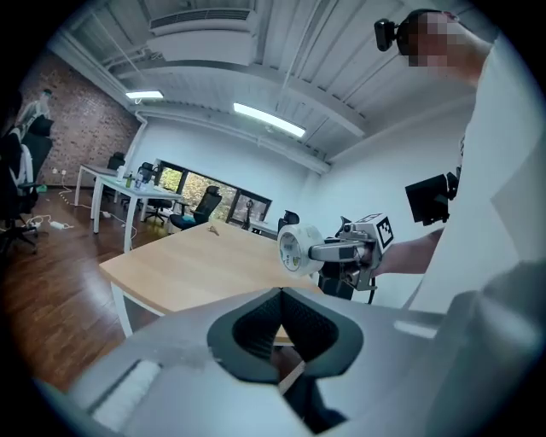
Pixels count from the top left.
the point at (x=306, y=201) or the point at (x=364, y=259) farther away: point at (x=306, y=201)
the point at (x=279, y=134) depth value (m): 2.7
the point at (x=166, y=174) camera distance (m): 2.7
